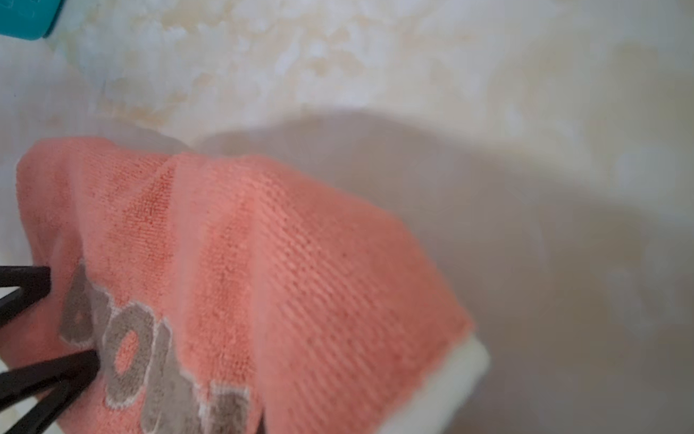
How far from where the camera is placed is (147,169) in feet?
0.485

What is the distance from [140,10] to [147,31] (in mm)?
18

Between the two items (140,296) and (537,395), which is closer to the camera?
(537,395)

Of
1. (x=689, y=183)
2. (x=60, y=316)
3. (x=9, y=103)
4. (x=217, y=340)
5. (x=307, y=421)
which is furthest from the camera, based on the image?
(x=9, y=103)

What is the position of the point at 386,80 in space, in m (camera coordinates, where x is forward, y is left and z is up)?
(0.123, -0.013, 0.044)

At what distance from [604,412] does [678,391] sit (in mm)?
15

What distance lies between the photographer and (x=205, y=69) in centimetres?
16.1

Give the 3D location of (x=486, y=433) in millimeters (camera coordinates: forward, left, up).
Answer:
(103, -36, -53)

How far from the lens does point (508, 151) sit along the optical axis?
107 mm

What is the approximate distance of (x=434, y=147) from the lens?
115 millimetres

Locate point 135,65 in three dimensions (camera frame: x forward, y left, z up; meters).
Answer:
(0.185, 0.121, 0.081)

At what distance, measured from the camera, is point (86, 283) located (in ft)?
0.534

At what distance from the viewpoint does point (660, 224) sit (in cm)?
9.3

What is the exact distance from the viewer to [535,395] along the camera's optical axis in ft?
0.327

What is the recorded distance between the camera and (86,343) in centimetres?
16.1

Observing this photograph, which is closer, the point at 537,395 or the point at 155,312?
the point at 537,395

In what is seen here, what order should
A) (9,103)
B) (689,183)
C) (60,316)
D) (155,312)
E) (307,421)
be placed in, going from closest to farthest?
(307,421), (689,183), (155,312), (60,316), (9,103)

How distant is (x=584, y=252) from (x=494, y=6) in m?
0.070

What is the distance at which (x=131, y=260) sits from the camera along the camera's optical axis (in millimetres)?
146

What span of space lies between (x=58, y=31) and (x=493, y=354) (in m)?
0.324

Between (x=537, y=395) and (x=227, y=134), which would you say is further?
(x=227, y=134)

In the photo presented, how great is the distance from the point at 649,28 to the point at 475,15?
0.135 ft

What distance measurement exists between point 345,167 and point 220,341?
6.9 centimetres
